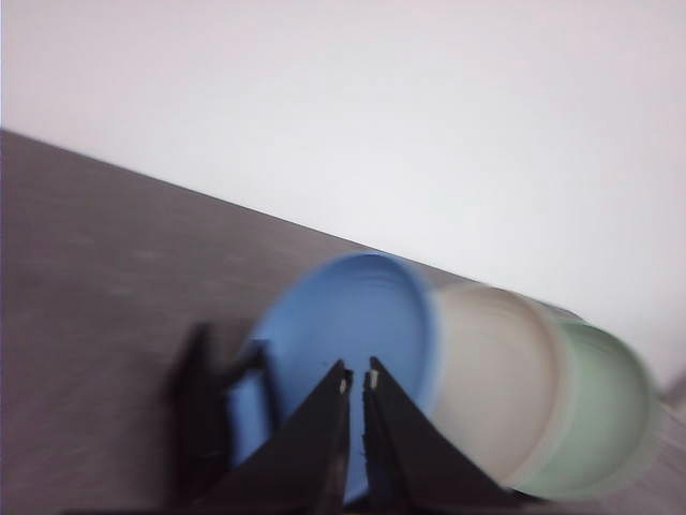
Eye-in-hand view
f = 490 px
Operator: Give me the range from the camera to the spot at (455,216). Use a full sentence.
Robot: The spot at (455,216) appears at a camera distance of 887 millimeters.
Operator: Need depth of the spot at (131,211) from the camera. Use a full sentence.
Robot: The z-distance from the camera to the spot at (131,211) is 612 millimeters.
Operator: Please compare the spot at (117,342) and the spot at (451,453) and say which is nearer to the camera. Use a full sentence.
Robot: Between the spot at (117,342) and the spot at (451,453), the one that comes first in depth is the spot at (451,453).
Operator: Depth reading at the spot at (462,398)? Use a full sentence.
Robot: The camera is separated from the spot at (462,398) by 464 millimeters.
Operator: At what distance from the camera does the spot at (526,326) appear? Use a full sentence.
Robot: The camera sees the spot at (526,326) at a depth of 453 millimeters.
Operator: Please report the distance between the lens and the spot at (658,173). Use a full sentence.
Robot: Along the camera's viewing axis, the spot at (658,173) is 941 millimeters out.
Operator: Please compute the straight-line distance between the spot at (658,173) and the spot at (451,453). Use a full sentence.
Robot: distance from the spot at (658,173) to the spot at (451,453) is roughly 1046 millimeters
